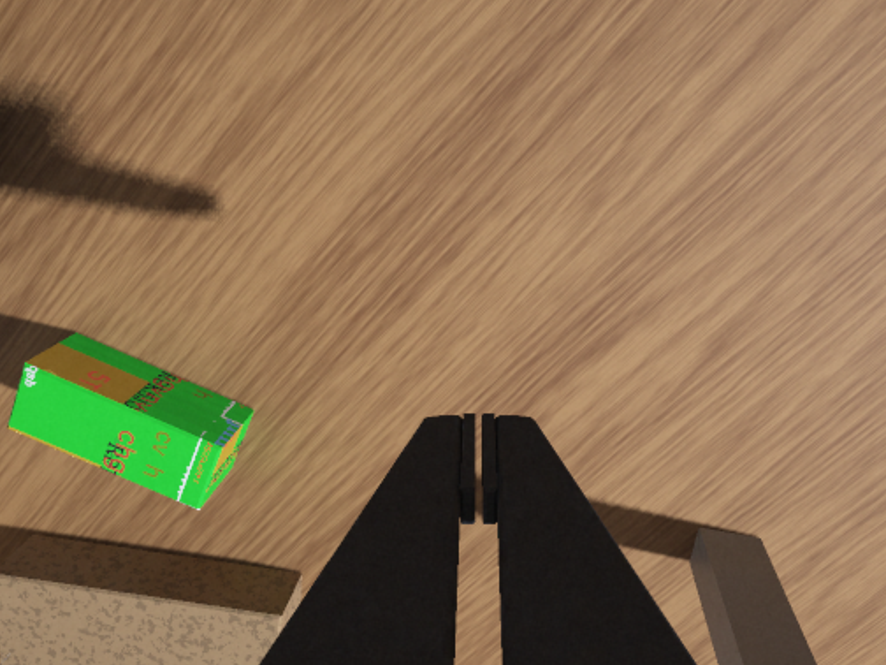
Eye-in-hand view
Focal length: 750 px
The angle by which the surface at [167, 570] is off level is 90°.
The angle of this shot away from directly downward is 22°.
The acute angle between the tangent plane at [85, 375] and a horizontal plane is 90°.
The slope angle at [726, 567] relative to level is 90°.
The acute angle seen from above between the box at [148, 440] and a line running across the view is 23°.
